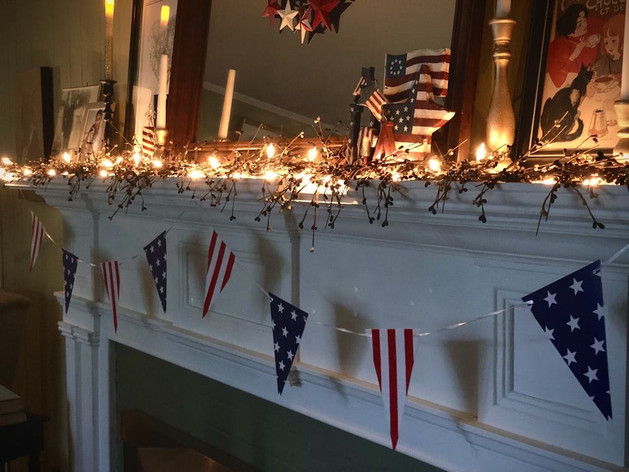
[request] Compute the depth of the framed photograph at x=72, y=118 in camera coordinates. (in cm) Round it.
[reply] 323 centimetres
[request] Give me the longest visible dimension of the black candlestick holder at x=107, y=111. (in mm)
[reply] 238 millimetres
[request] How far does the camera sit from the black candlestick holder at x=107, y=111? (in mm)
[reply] 3020 millimetres
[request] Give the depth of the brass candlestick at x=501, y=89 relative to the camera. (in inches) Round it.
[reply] 76 inches
